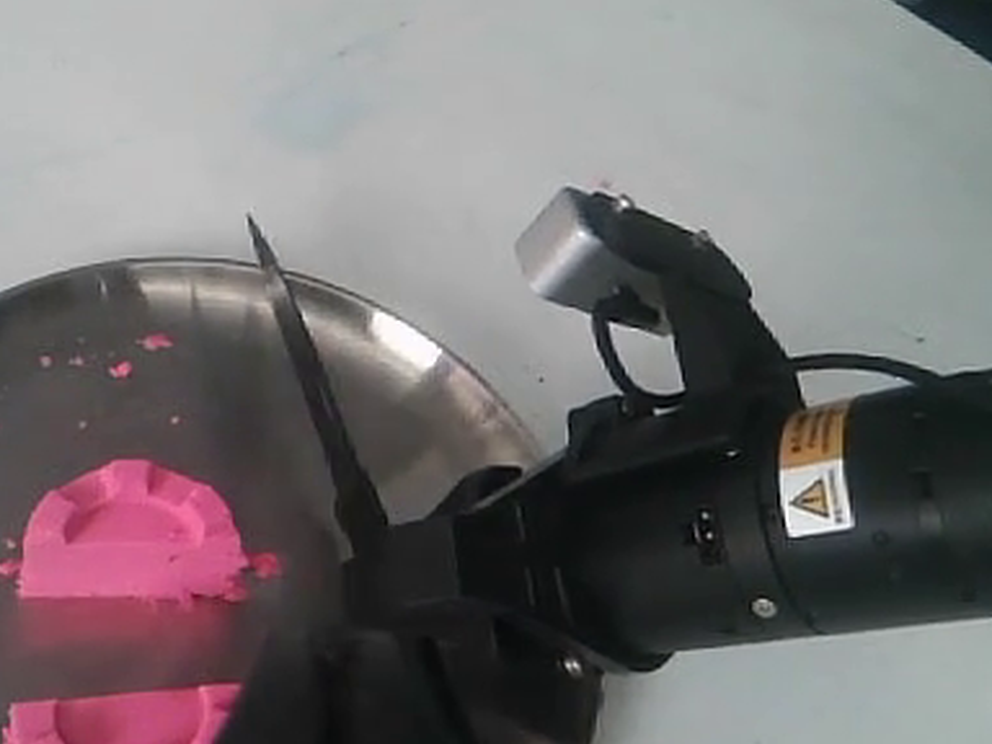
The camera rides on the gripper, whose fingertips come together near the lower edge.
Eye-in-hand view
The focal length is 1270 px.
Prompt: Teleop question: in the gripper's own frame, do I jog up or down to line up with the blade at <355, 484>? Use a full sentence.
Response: For pointing at the blade at <355, 484>, the required vertical shift in the end effector's frame is down.

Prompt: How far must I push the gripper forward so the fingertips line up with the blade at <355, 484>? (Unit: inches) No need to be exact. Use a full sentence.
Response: The forward offset of the blade at <355, 484> from the gripper's fingertips along the tool axis is 11 inches.

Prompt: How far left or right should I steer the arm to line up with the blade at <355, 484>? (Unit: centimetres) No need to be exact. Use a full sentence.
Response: The left/right gap between the gripper fingers and the blade at <355, 484> measures 1 centimetre to the right.

